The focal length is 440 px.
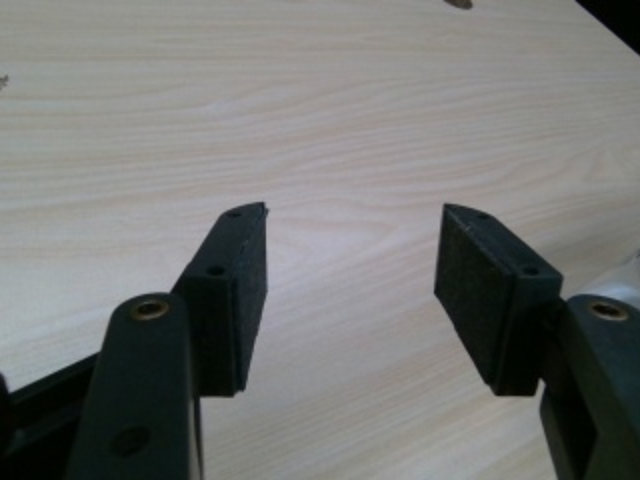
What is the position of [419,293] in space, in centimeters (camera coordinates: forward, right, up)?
(24.0, 5.5, -2.9)

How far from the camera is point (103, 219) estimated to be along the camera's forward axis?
0.702ft

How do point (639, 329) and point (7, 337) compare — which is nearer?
point (639, 329)

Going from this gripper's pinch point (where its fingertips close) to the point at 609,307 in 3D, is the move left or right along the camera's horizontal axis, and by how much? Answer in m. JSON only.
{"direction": "right", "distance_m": 0.038}

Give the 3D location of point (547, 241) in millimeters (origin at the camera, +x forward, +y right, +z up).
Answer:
(295, 156, -1)

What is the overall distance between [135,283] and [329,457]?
11.5 cm

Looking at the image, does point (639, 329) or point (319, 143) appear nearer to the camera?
point (639, 329)

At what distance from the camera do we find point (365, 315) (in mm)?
223

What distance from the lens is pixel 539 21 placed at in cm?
52.4

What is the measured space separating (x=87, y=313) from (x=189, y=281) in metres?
0.134

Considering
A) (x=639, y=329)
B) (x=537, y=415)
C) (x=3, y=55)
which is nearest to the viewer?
(x=639, y=329)

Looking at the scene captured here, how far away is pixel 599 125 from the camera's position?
1.352ft

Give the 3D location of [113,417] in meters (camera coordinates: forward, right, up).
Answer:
(0.053, -0.025, -0.022)

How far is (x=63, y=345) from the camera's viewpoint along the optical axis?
176mm

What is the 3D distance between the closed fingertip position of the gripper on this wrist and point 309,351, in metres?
0.106

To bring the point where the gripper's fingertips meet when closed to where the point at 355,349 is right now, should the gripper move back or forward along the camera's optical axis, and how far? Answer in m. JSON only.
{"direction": "forward", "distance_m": 0.099}

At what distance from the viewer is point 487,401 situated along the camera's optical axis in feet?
0.701

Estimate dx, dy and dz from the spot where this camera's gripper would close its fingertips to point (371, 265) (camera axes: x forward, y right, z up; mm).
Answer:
(130, 17, -12)

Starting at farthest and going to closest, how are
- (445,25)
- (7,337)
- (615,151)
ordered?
(445,25), (615,151), (7,337)

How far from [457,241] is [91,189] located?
192mm

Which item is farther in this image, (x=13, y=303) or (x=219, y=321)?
(x=13, y=303)

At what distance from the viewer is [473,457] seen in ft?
0.642

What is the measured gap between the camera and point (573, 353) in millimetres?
69

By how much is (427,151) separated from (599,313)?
0.256 meters

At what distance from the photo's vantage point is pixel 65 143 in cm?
23.3

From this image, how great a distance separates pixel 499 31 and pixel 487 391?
41.5cm
